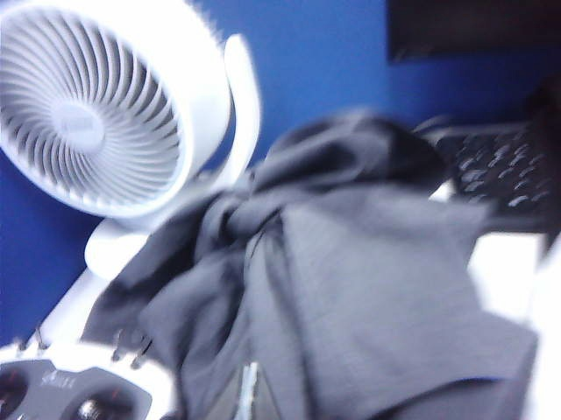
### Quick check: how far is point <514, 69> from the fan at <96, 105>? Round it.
approximately 48 centimeters

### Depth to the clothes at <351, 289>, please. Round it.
approximately 21 centimeters

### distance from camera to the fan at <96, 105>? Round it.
approximately 35 centimeters

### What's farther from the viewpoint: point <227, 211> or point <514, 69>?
point <514, 69>

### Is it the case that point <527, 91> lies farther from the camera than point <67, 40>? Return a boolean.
true

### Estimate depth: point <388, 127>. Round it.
approximately 26 centimeters

